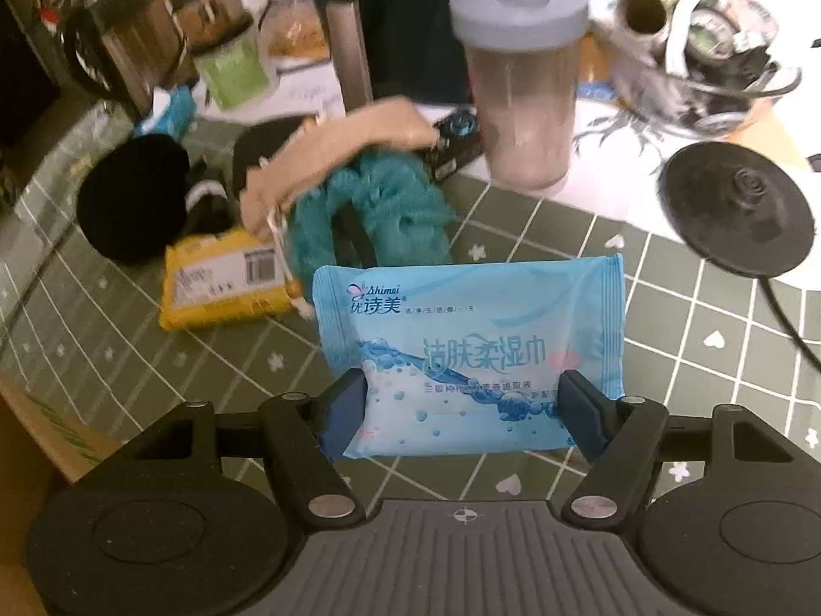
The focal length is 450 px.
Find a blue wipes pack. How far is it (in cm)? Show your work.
Location: (470, 353)
Endpoints: (328, 363), (623, 352)
Span in the image = √((623 - 328)² + (363 - 352)²) = 295 px
Actual span ≈ 10.4 cm
Distance from the camera = focal length · actual span / span in the image = 450 · 10.4 / 295 = 15.9 cm
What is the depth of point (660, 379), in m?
0.26
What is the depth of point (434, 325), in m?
0.15
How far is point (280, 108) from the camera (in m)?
0.49
